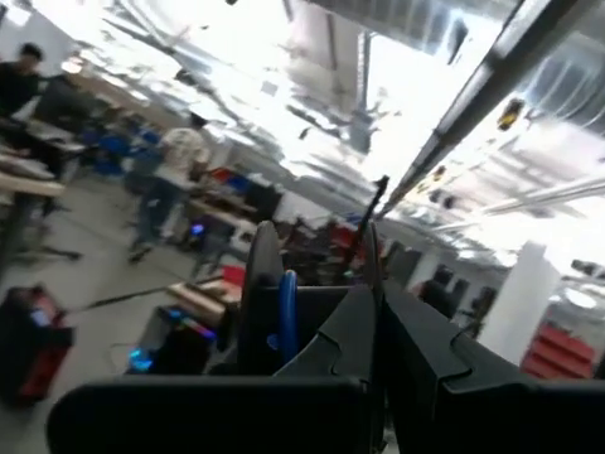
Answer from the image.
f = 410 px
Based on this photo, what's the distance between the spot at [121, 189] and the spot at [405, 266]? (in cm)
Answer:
roughly 415.5 cm
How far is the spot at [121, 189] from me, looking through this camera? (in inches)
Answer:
roughly 237.4 in
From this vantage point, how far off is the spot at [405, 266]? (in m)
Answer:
roughly 5.623 m
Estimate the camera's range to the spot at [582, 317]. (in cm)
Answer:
roughly 480.3 cm
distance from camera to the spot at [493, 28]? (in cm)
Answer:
roughly 218.1 cm
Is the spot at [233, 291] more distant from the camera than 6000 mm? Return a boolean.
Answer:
false
